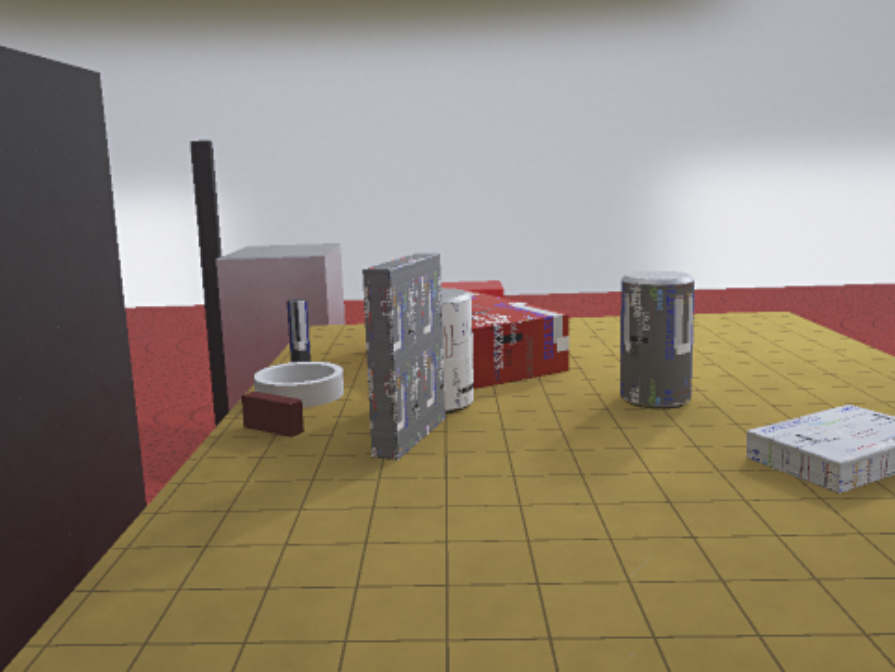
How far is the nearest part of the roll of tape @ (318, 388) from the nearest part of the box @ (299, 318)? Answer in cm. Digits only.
3.9
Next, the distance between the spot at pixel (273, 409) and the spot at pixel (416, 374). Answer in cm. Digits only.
13.7
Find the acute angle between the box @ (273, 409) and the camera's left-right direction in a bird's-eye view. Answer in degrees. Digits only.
31
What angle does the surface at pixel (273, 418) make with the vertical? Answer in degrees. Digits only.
0
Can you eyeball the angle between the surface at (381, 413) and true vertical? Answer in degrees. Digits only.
0
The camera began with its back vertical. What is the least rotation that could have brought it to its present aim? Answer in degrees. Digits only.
13
